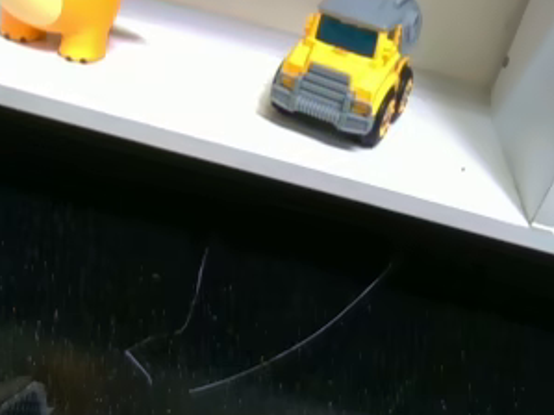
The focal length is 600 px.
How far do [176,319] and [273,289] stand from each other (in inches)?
2.49

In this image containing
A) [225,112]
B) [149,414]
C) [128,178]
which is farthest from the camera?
[128,178]

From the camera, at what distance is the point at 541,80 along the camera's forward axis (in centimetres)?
34.1

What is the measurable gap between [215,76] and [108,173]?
0.11 m

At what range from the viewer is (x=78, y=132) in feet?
1.50

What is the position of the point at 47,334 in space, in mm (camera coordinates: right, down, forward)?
(-111, 62, 292)

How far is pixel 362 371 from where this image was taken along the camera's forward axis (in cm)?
31.2

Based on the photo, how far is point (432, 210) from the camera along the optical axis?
0.30 metres

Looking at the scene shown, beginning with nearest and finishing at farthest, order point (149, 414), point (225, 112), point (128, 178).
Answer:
point (149, 414) < point (225, 112) < point (128, 178)

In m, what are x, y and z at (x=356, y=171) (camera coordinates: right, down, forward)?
(0.040, -0.018, 0.302)

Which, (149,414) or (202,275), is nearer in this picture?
(149,414)

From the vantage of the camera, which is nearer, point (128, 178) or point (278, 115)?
point (278, 115)

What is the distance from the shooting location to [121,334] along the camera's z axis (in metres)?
0.30

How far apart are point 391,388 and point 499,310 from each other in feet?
0.38

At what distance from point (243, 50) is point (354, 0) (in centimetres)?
11.8

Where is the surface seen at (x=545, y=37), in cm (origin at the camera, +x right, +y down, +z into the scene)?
(16.0, -10.1, 35.5)

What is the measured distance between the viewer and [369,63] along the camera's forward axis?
30.4 cm

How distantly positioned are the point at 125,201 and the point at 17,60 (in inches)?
4.32

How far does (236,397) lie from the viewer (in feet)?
0.93

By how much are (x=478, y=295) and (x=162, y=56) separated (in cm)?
25.3

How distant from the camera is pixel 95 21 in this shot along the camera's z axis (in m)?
0.33

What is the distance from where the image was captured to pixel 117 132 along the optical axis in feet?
0.99

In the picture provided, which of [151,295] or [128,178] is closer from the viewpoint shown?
[151,295]
